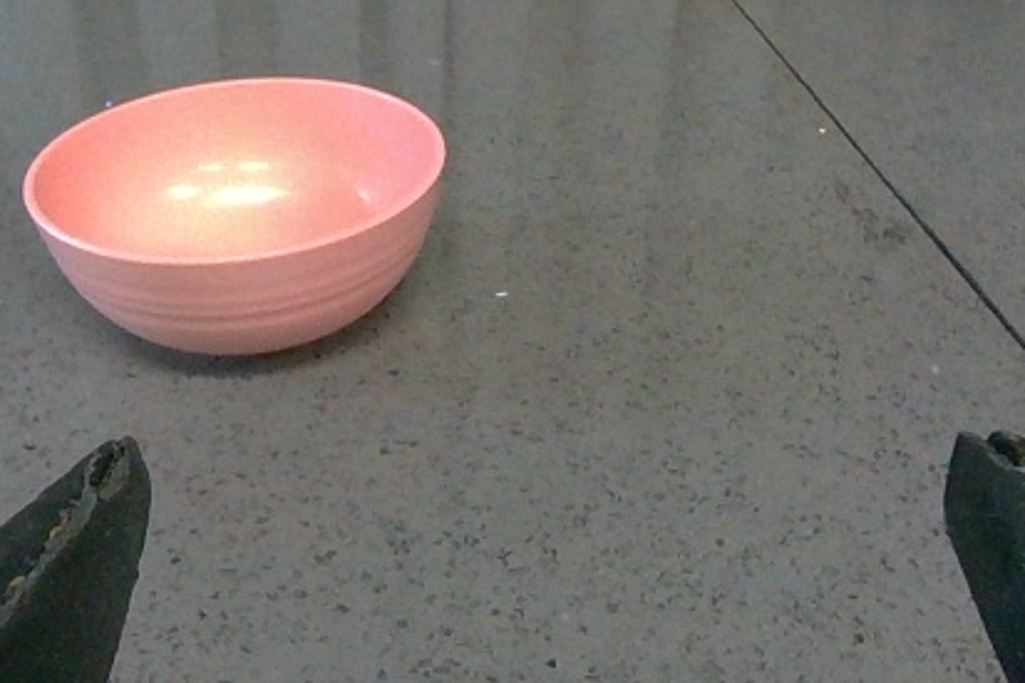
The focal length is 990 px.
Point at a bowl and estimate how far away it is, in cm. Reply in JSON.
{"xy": [239, 291], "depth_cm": 27.7}
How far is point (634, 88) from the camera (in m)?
0.526
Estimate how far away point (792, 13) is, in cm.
63.2
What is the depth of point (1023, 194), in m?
0.419
